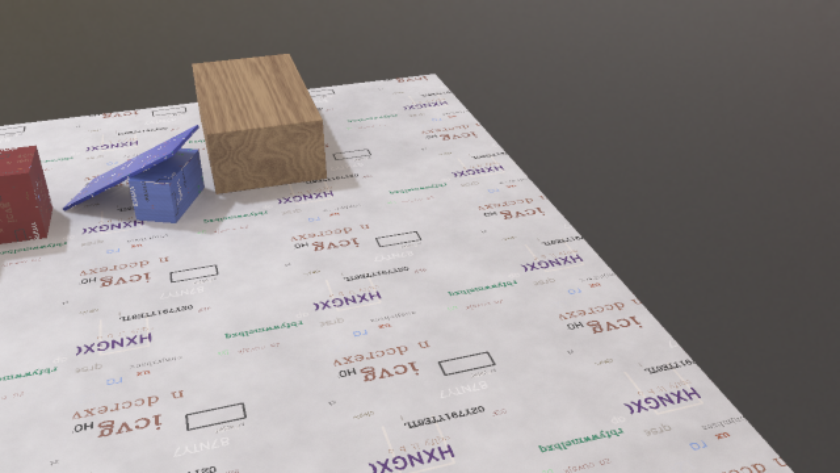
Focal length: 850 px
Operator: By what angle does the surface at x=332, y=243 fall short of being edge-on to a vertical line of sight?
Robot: 90°
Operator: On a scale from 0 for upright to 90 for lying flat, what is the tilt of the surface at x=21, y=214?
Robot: 0°
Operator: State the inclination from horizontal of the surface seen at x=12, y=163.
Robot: 0°
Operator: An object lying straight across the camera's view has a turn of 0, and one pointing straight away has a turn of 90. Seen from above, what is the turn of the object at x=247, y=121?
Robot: 73°
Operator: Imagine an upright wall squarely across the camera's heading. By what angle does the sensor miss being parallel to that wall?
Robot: 32°
